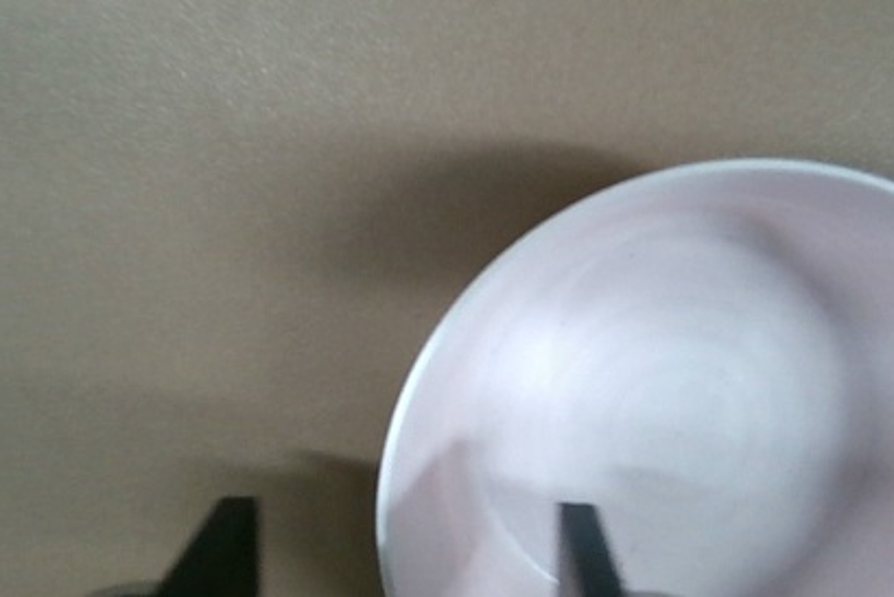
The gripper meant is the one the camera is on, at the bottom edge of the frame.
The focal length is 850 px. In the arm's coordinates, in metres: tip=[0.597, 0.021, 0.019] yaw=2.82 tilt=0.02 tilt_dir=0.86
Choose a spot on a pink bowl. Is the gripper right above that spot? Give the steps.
Pink bowl: pixel (757, 423)
Where the gripper would land: (406, 576)
Gap right in the image ≈ 0.073 m
Gap up in the image ≈ 0.023 m
Image right, in the arm's axes = (cos(yaw), sin(yaw)) = (cos(2.82), sin(2.82)) = (-0.949, 0.316)
Image up, in the arm's axes = (-sin(yaw), cos(yaw)) = (-0.316, -0.949)
Move = gap right * image right + gap up * image up = 0.073 * (-0.949, 0.316) + 0.023 * (-0.316, -0.949) = (-0.077, 0.001) m
Target = tip + move = (0.597, 0.021) + (-0.077, 0.001) = (0.520, 0.022) m
Distance to move = sqrt((-0.077)^2 + 0.001^2) = 0.077 m
Lined up (within 0.02 m)? 0.077 >= 0.02, so no
